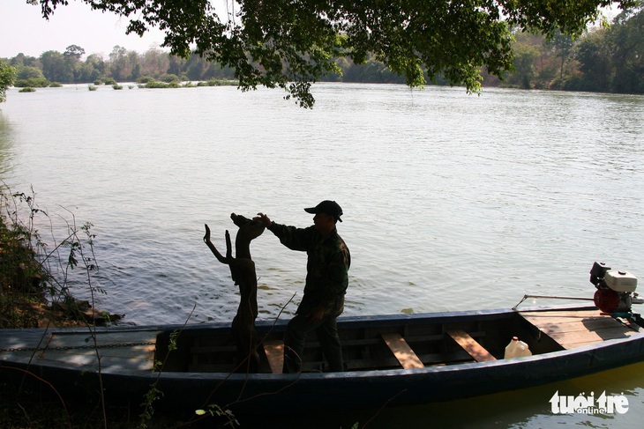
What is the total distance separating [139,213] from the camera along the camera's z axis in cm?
1539

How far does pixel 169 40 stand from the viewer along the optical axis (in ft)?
32.7

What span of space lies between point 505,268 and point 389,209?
16.7ft

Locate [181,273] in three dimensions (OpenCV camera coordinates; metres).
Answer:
(-2.70, 1.13, 10.97)

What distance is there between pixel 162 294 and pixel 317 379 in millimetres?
5333

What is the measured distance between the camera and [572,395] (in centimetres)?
698

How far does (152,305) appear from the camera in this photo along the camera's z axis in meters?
9.50

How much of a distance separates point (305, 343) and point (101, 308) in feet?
13.6

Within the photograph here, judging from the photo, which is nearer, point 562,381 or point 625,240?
point 562,381

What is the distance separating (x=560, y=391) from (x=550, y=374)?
90cm

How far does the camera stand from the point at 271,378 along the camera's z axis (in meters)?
5.33

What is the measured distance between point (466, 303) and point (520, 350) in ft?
11.7

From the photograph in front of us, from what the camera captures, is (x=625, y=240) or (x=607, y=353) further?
(x=625, y=240)

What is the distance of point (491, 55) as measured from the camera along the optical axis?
31.4ft

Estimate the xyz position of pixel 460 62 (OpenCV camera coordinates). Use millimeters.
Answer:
(2347, -2563, 9664)

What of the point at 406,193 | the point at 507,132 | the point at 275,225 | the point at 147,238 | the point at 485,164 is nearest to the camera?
the point at 275,225

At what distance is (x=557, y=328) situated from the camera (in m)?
7.06

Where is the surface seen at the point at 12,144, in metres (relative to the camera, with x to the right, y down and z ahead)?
(-15.26, -3.44, 28.23)

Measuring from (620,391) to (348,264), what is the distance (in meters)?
4.19

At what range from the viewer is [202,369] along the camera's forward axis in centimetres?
629

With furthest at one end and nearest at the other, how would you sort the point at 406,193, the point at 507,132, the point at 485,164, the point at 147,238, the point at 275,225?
the point at 507,132, the point at 485,164, the point at 406,193, the point at 147,238, the point at 275,225

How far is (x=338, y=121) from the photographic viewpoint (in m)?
39.7

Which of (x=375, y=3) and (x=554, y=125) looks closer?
(x=375, y=3)
